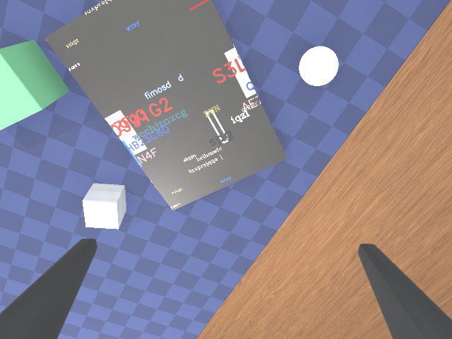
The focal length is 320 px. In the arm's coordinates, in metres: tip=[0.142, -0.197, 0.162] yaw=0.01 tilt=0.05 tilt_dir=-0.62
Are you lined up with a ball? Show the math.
Ball: pixel (318, 66)
Spot straight below the gripper: (219, 70)
Offset right in the image ≈ 0.098 m
Offset up in the image ≈ 0.008 m
Image right, in the arm's axes = (cos(yaw), sin(yaw)) = (cos(0.01), sin(0.01)) = (1.000, 0.010)
Image up, in the arm's axes = (-sin(yaw), cos(yaw)) = (-0.010, 1.000)
Move = offset right × image right + offset up × image up = 0.098 × (1.000, 0.010) + 0.008 × (-0.010, 1.000) = (0.098, 0.009) m
Goal = tip + move = (0.142, -0.197) + (0.098, 0.009) = (0.240, -0.188) m
Length of the move = √(0.098² + 0.009²) = 0.098 m
Lined up (within 0.02 m)? 0.098 ≥ 0.02, so no
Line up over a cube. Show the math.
Cube: pixel (104, 205)
Spot straight below the gripper: (219, 70)
Offset right in the image ≈ -0.140 m
Offset up in the image ≈ -0.159 m
Image right, in the arm's axes = (cos(yaw), sin(yaw)) = (cos(0.01), sin(0.01)) = (1.000, 0.010)
Image up, in the arm's axes = (-sin(yaw), cos(yaw)) = (-0.010, 1.000)
Move = offset right × image right + offset up × image up = -0.140 × (1.000, 0.010) + (-0.159) × (-0.010, 1.000) = (-0.138, -0.160) m
Goal = tip + move = (0.142, -0.197) + (-0.138, -0.160) = (0.004, -0.357) m
Length of the move = √((-0.138)² + (-0.160)²) = 0.211 m
Already lined up (within 0.02 m)? 0.211 ≥ 0.02, so no
